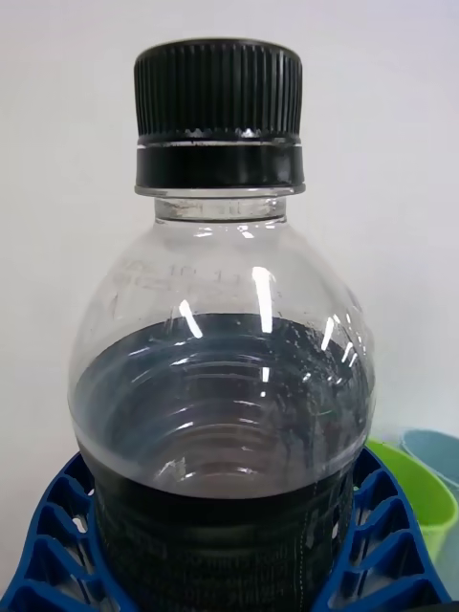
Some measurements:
Query: Judging from the image, how far is point (67, 207) from point (17, 185) (cm)? Roughly is fine.
Result: 4 cm
Query: Judging from the image, how far is point (359, 86) from point (436, 129) (cm)? Roughly is fine.
Result: 12 cm
Query: Judging from the image, how far is point (348, 55) from point (428, 71) (cm)? Roughly is fine.
Result: 11 cm
Query: Need depth of point (348, 55) from the camera. [cm] Roughly is fine.
Result: 39 cm
Query: Is it point (359, 86) or point (67, 207) that's closer to the camera?
Result: point (67, 207)
Query: please estimate depth for point (323, 224)
[cm] Roughly is fine.
Result: 43 cm
Query: Under 70 cm from the camera, point (436, 129)? Answer yes or no.
Result: yes
